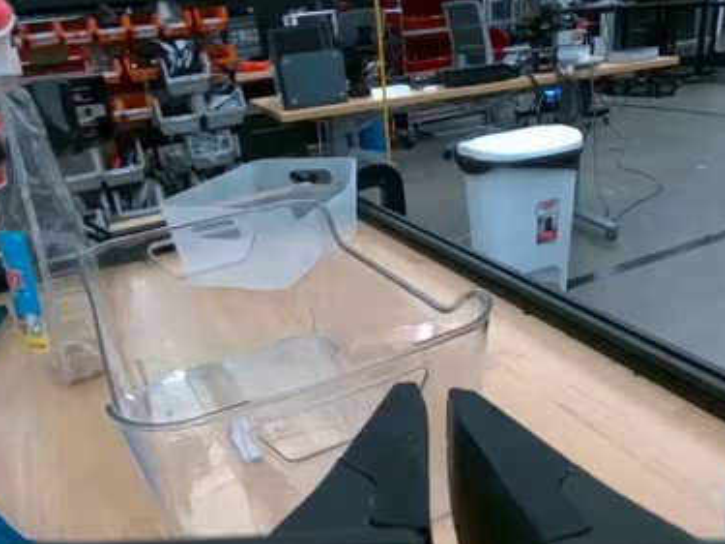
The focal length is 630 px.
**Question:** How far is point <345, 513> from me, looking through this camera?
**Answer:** It's about 0.2 feet away.

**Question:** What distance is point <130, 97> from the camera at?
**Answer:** That's 7.5 feet.

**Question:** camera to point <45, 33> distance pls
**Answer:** Estimated at 7.1 feet.

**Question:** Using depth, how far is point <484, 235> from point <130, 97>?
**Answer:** Straight line: 4.4 feet.

